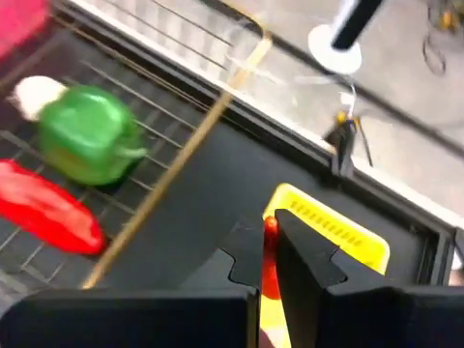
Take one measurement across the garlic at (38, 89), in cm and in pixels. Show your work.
Actual size ≈ 4.0 cm
Opposite edges: (20, 110), (49, 78)
Apparent size = √((49 - 20)² + (110 - 78)²) = 43 px
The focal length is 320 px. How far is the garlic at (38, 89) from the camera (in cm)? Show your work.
Distance = focal length · actual size / apparent size = 320 · 4.0 / 43 = 29.8 cm
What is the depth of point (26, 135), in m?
0.312
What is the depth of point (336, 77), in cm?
159.8
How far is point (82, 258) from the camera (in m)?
0.277
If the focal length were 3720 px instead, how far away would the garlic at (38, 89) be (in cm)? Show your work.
Distance = focal length · actual size / apparent size = 3720 · 4.0 / 43 = 346.0 cm
